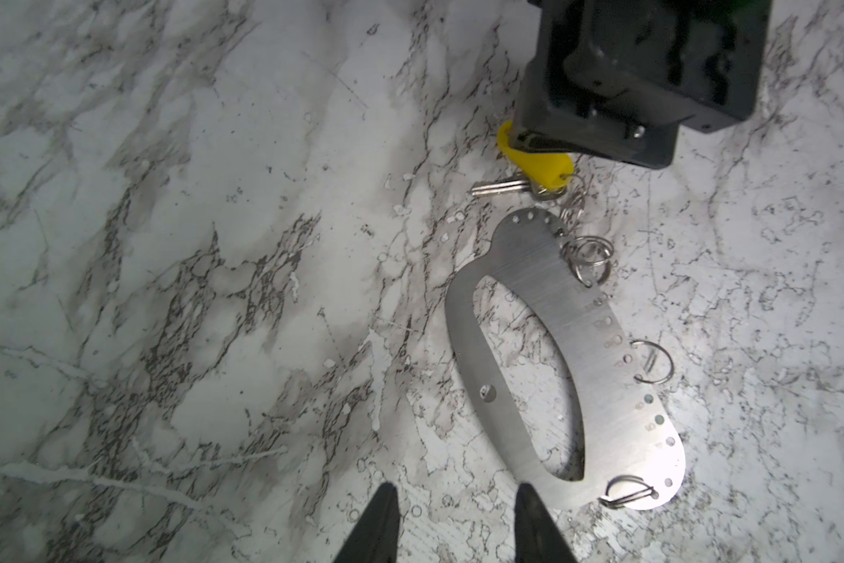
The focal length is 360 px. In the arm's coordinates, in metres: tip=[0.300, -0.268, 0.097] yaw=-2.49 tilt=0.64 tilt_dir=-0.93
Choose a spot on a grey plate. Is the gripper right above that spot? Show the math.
Grey plate: pixel (631, 445)
Where the gripper would land: (448, 439)
Error right in the image ≈ 0.087 m
Error up in the image ≈ -0.001 m
Image right, in the arm's axes = (cos(yaw), sin(yaw)) = (cos(-2.49), sin(-2.49)) = (-0.795, -0.606)
Image up, in the arm's axes = (-sin(yaw), cos(yaw)) = (0.606, -0.795)
Move = error right × image right + error up × image up = 0.087 × (-0.795, -0.606) + (-0.001) × (0.606, -0.795) = (-0.070, -0.052) m
New position = tip + move = (0.300, -0.268) + (-0.070, -0.052) = (0.230, -0.320) m
Length of the move = √((-0.070)² + (-0.052)²) = 0.087 m
Lined up (within 0.02 m)? 0.087 ≥ 0.02, so no
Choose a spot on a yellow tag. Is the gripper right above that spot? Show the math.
Yellow tag: pixel (548, 168)
Where the gripper would land: (448, 439)
Error right in the image ≈ 0.052 m
Error up in the image ≈ 0.130 m
Image right, in the arm's axes = (cos(yaw), sin(yaw)) = (cos(-2.49), sin(-2.49)) = (-0.795, -0.606)
Image up, in the arm's axes = (-sin(yaw), cos(yaw)) = (0.606, -0.795)
Move = error right × image right + error up × image up = 0.052 × (-0.795, -0.606) + 0.130 × (0.606, -0.795) = (0.037, -0.135) m
New position = tip + move = (0.300, -0.268) + (0.037, -0.135) = (0.337, -0.403) m
Length of the move = √(0.037² + (-0.135)²) = 0.140 m
Lined up (within 0.02 m)? 0.140 ≥ 0.02, so no
